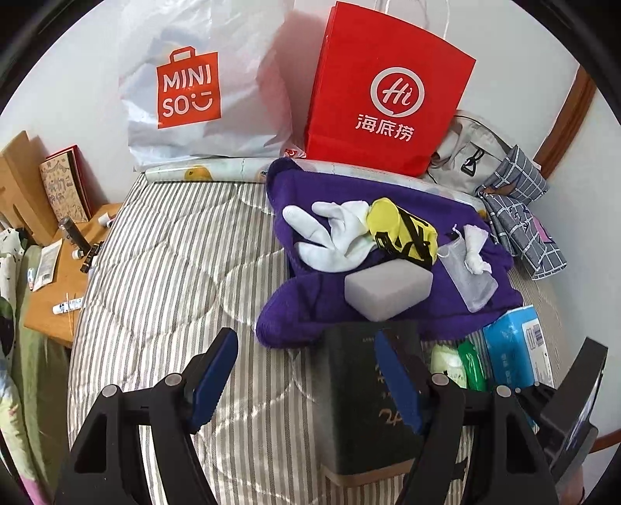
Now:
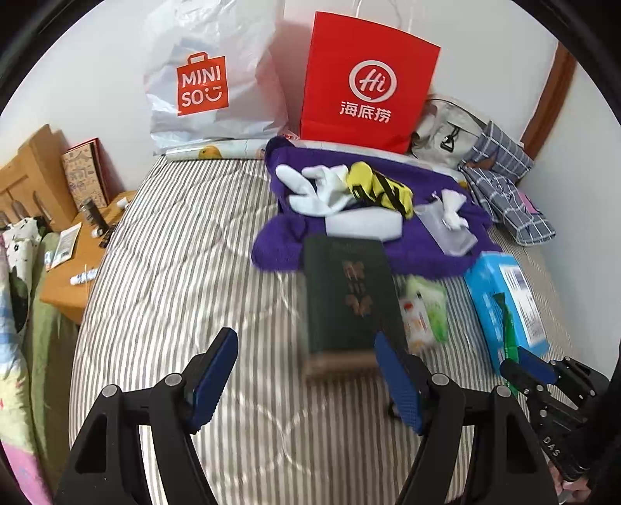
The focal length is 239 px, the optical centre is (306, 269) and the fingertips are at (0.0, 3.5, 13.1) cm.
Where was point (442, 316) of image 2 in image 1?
[463, 383]
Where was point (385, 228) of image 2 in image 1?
[414, 295]
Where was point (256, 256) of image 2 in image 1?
[264, 335]
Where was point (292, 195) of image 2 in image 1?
[303, 244]
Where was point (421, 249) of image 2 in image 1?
[446, 307]
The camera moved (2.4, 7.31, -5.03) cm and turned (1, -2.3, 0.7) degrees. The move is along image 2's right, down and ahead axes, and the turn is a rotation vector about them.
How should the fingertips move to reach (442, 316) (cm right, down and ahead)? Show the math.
In image 1: (463, 383)
Lens distortion: too large to triangulate
Depth by eye: about 23.2 cm
Right of the camera: about 15.2 cm
Down from the camera: about 5.1 cm
Offset = (right, down, depth) - fingertips = (15.2, 5.1, 23.2) - (0.0, 3.5, 13.1) = (15.2, 1.6, 10.1) cm
If I closed now, would that point be between the fingertips? no
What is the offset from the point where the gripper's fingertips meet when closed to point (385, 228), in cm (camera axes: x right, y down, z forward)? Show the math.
In image 1: (414, 295)
Lens distortion: small
Without the rotation = (414, 295) rotated by (-1, 2.3, -0.7) degrees = (426, 298)
Parallax in y = 298 - 228 = 70 px
Pixels from centre = 298 - 269 = 29 px
Depth = (focal length * move down - pixels from centre * move ahead) / parallax = (239 * 7.31 - 29 * (-5.03)) / 70 = (1747.09 - (-145.87)) / 70 = 1892.96 / 70 = 27.0 cm
Right of the camera: about 9.5 cm
Down from the camera: about -4.9 cm
Offset = (right, down, depth) - fingertips = (9.5, -4.9, 27.0) - (0.0, 3.5, 13.1) = (9.5, -8.4, 13.9) cm
If I closed now, would that point be between the fingertips? no
